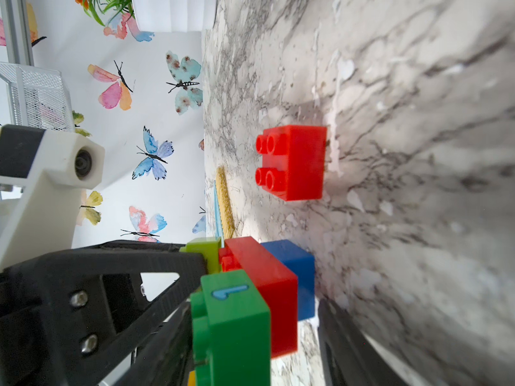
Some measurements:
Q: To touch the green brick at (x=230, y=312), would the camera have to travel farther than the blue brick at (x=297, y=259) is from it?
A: No
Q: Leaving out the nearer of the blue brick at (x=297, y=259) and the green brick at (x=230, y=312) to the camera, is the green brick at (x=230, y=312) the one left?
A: No
